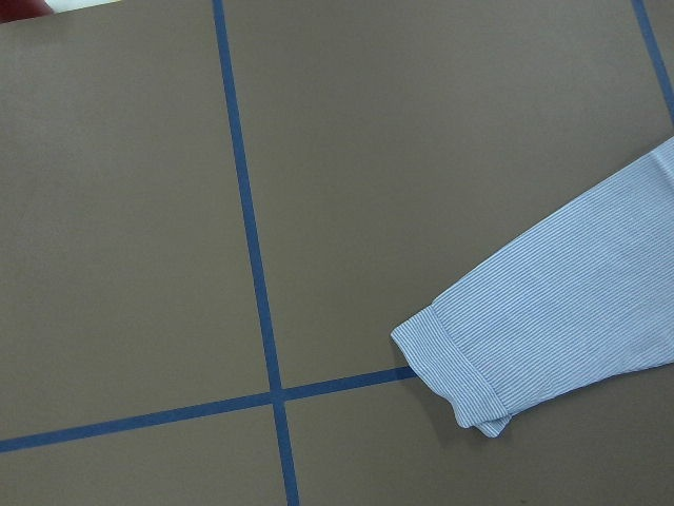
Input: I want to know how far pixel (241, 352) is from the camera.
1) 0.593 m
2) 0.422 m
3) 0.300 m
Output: 2
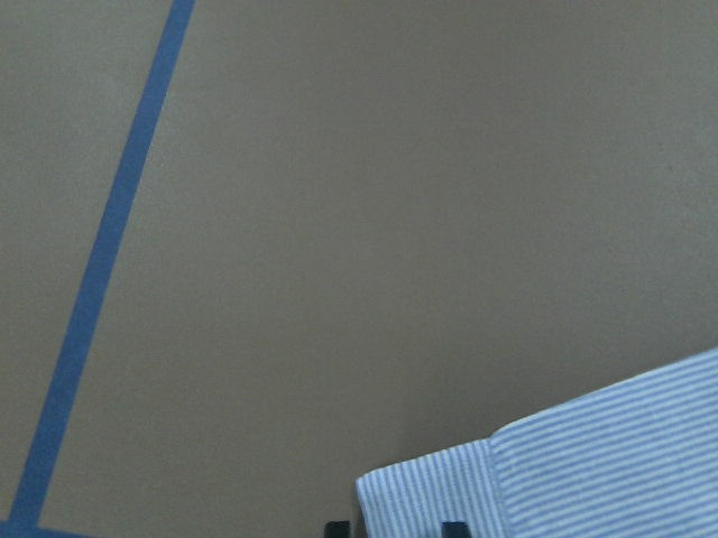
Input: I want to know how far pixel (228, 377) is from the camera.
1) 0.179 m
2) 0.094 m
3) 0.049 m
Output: 1
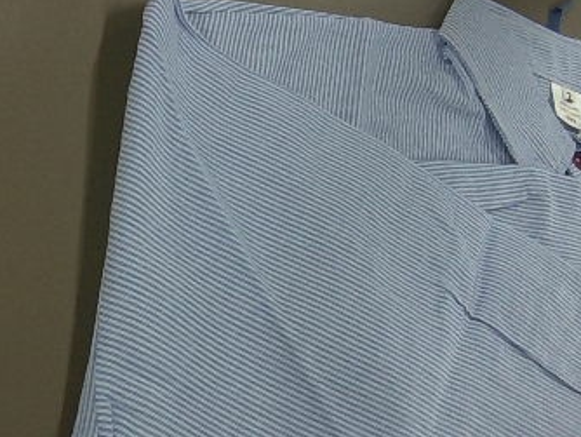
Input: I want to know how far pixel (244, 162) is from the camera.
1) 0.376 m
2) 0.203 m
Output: 1
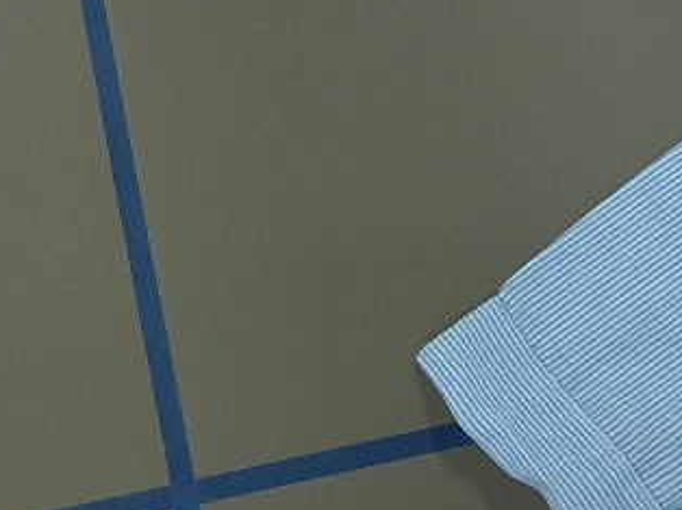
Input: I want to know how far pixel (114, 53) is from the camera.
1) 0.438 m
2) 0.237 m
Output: 1
